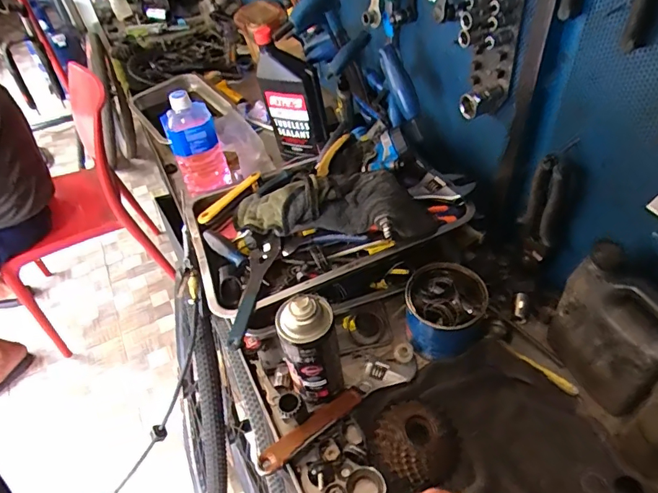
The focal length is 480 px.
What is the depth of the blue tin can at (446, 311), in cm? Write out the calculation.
Edge pixels: (446, 262), (446, 358)
True span ≈ 12.8 cm
Span in the image = 358 - 262 = 96 px
Depth = focal length × true span / span in the image = 480 × 12.8 / 96 = 64.0 cm
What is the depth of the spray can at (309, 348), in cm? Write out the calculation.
Edge pixels: (300, 295), (319, 404)
True span ≈ 13.2 cm
Span in the image = √((319 - 300)² + (404 - 295)²) = 111 px
Depth = focal length × true span / span in the image = 480 × 13.2 / 111 = 57.1 cm
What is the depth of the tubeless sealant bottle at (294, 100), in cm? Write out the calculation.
Edge pixels: (264, 25), (304, 156)
True span ≈ 25.4 cm
Span in the image = √((304 - 264)² + (156 - 25)²) = 137 px
Depth = focal length × true span / span in the image = 480 × 25.4 / 137 = 89.0 cm
